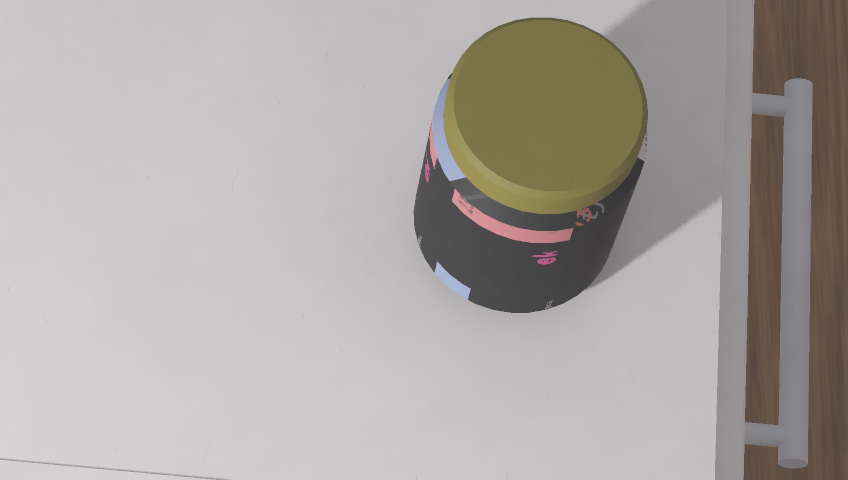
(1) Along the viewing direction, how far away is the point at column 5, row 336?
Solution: 943mm.
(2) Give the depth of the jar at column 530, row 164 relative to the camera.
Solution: 880mm.
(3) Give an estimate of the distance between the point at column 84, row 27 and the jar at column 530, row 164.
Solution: 195mm.
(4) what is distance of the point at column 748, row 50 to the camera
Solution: 1024mm.
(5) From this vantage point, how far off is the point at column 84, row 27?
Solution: 991mm.
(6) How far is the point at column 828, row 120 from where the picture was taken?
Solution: 2172mm.
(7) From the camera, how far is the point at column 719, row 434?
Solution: 964mm.
